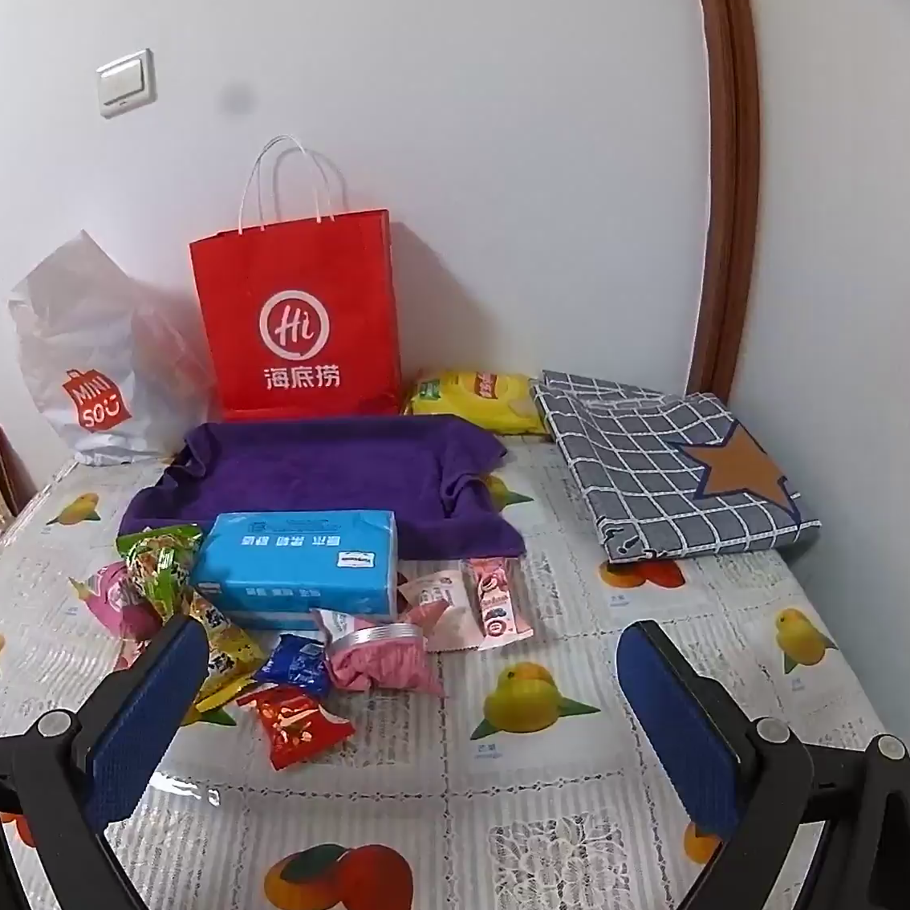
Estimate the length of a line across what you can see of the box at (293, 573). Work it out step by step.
Real size ≈ 9.4 cm
Endpoints: (292, 512), (294, 631)
Size in the image = sqrt((294 - 292)^2 + (631 - 512)^2) = 119 px
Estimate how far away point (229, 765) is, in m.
0.27
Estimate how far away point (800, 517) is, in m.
0.40
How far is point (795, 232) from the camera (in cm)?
39.8
